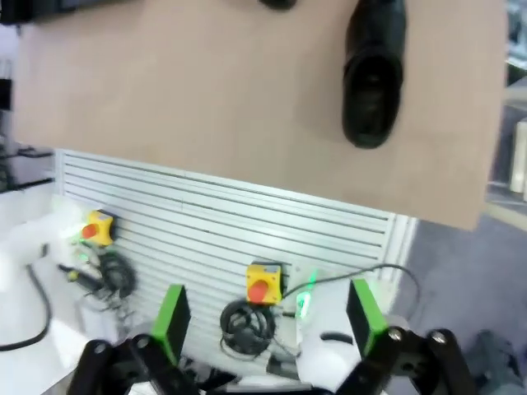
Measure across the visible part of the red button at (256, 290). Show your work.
True size ≈ 4.9 cm
Edges: (252, 301), (262, 280)
Size in the image = √((262 - 252)² + (301 - 280)²) = 23 px
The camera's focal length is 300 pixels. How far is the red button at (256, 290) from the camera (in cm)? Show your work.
Depth = focal length × true size / size in the image = 300 × 4.9 / 23 = 63.9 cm
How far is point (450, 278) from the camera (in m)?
1.252
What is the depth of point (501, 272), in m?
1.166
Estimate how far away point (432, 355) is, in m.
0.080
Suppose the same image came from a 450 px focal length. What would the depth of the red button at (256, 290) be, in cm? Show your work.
Depth = focal length × true size / size in the image = 450 × 4.9 / 23 = 95.9 cm
